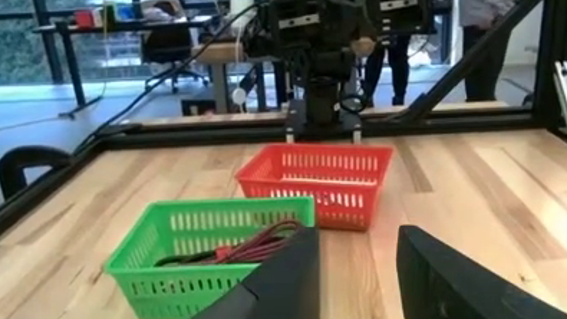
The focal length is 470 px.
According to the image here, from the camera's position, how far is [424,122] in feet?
2.47

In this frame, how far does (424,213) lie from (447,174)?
11.6cm

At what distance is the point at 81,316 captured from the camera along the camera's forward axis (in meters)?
0.38

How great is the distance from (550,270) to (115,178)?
0.55 m

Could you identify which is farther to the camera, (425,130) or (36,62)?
(36,62)

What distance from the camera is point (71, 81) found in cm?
444.8

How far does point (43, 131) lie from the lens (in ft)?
13.02

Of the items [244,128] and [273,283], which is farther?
[244,128]

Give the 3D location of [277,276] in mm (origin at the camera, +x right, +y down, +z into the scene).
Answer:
(-1, 20, 78)

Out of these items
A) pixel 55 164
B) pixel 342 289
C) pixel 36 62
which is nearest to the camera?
pixel 342 289

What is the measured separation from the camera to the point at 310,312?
8.0 centimetres

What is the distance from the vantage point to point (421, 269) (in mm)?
85

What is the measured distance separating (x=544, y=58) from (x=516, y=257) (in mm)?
427

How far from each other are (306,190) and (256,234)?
0.09 meters

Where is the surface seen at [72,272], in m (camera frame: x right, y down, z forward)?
(-0.196, 0.106, 0.448)

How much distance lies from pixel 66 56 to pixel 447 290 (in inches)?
176.05

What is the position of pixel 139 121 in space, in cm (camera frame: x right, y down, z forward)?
(-27.2, -7.2, 91.4)

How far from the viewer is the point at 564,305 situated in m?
0.34

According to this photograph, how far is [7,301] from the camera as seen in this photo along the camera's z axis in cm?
41.6

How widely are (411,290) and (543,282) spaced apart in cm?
34.2

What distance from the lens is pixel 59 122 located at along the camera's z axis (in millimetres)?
4114

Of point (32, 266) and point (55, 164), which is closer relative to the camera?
point (32, 266)

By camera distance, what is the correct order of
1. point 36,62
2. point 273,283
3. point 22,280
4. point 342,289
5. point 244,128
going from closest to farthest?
1. point 273,283
2. point 342,289
3. point 22,280
4. point 244,128
5. point 36,62
